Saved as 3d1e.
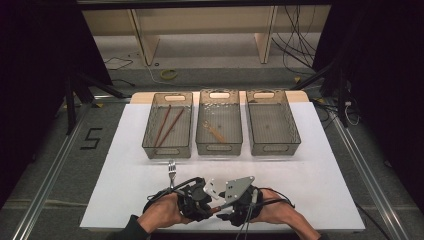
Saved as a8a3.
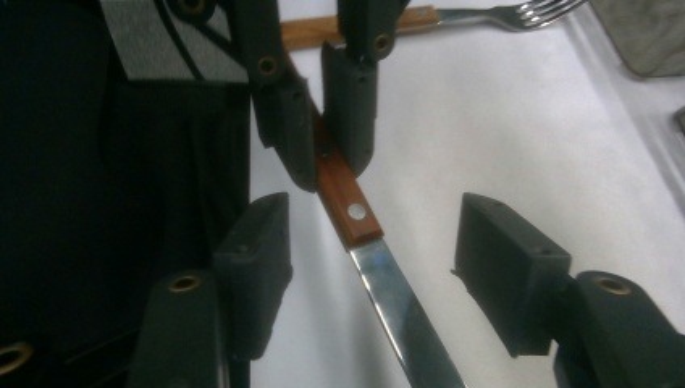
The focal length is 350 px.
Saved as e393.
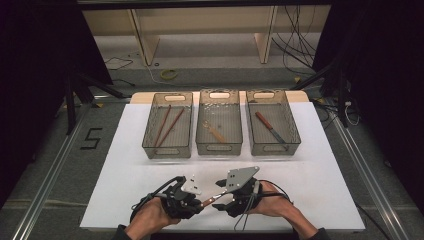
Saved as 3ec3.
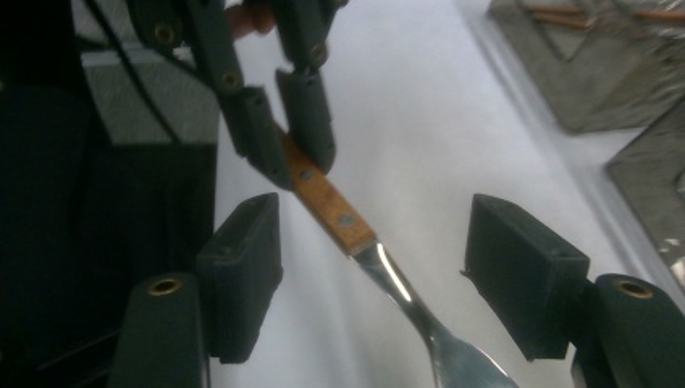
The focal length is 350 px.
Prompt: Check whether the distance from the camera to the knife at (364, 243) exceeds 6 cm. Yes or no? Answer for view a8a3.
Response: yes

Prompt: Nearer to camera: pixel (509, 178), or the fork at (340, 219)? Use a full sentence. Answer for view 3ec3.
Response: Measured from the camera, the closer of pixel (509, 178) and the fork at (340, 219) is the fork at (340, 219).

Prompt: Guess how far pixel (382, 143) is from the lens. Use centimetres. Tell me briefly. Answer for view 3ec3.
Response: Pixel (382, 143) appears at a camera distance of 22.8 cm.

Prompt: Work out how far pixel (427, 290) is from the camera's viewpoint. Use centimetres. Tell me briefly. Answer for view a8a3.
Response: The distance from the camera to pixel (427, 290) is 16.0 cm.

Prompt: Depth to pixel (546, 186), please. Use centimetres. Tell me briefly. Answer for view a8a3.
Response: Pixel (546, 186) appears at a camera distance of 18.4 cm.

